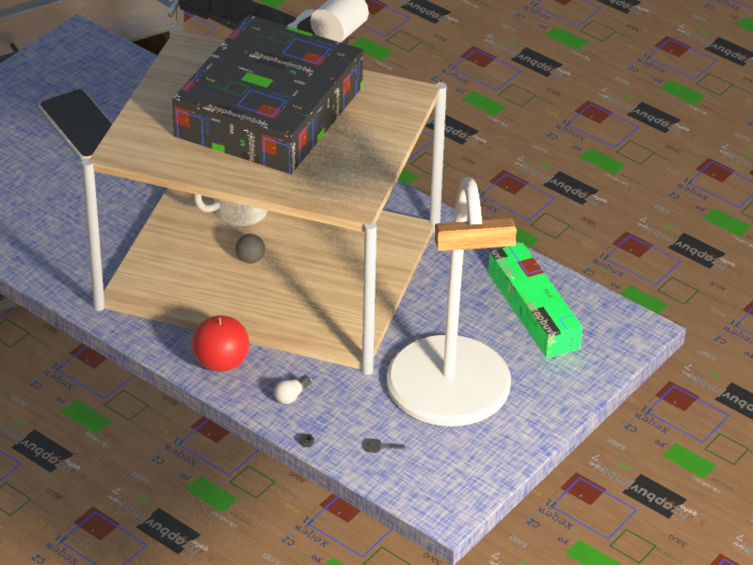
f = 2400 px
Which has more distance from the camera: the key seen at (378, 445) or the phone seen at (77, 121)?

phone

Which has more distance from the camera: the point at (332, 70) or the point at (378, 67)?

point at (378, 67)

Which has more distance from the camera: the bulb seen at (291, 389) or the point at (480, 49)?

point at (480, 49)

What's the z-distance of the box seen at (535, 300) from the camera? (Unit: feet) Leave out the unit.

10.3

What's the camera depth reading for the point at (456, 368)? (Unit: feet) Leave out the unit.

10.1

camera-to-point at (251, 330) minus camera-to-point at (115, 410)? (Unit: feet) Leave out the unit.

-3.3

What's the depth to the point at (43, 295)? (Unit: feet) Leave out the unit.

10.4

